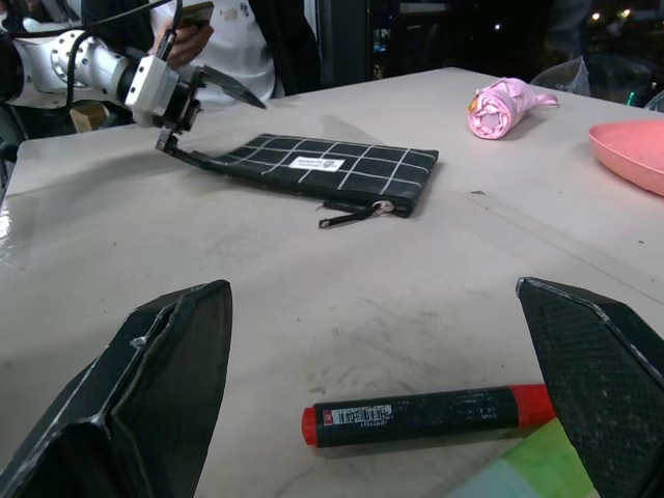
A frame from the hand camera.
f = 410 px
What is the depth value of the person @ 240,25, in mm? Leave out the unit.
845
What is the depth value of the spot at pixel 576,351, in mm? Leave out the unit.
77
What is the depth value of the spot at pixel 205,293, in mm? Leave out the unit.
88
What is the depth value of the spot at pixel 316,312, in mm? Leave out the unit.
256
